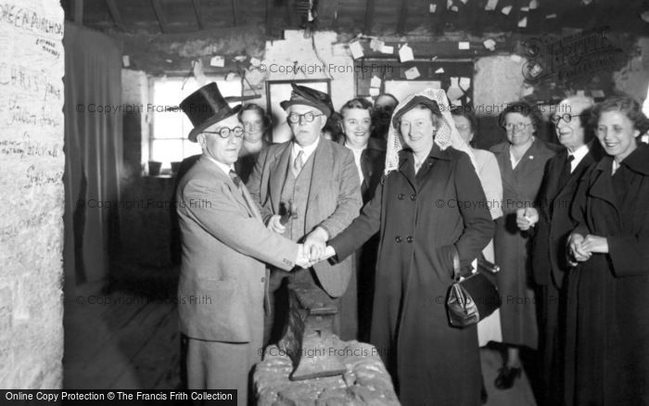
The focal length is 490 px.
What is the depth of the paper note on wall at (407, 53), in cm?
657.4
